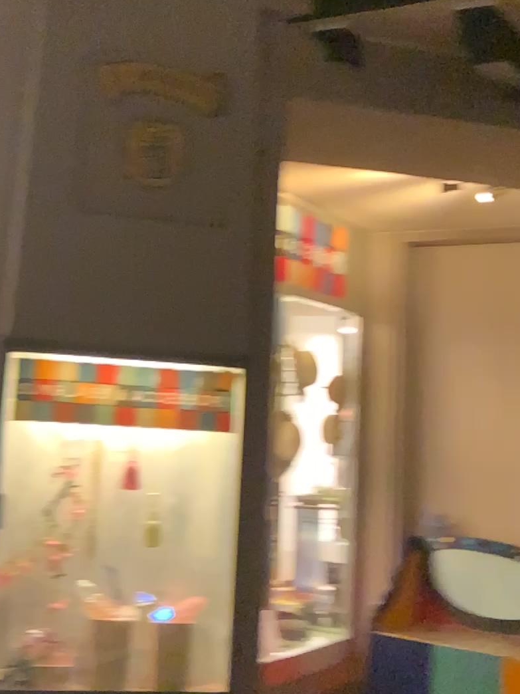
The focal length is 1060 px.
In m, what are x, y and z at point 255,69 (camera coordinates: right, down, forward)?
(-0.01, -0.90, 3.38)

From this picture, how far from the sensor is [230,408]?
318 cm

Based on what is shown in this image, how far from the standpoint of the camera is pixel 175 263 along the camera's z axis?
10.4ft

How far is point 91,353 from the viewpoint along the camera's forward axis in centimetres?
306

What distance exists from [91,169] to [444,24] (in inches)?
48.4

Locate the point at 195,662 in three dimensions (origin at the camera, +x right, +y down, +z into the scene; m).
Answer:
(-0.19, 0.91, 3.17)

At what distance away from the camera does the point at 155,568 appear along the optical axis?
3232 millimetres

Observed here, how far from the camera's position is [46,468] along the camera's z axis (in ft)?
10.2

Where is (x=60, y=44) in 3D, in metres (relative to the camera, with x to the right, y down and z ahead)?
(-0.60, -0.92, 3.12)

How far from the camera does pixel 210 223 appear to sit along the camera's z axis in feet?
10.6

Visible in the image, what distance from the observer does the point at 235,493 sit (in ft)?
10.5

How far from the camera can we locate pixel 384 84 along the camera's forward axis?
356 centimetres

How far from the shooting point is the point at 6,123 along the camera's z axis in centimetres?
313
